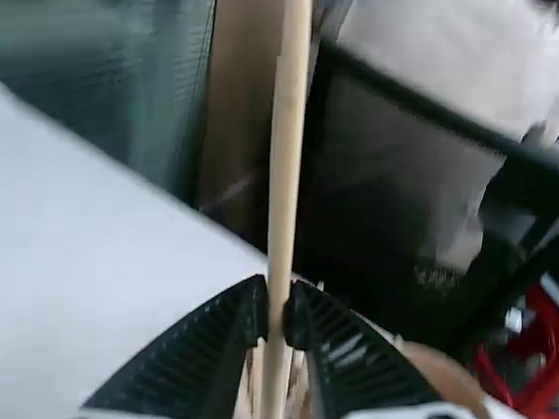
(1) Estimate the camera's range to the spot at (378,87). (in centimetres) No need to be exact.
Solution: ~67 cm
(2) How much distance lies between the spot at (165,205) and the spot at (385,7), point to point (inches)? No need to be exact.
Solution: ~17 in
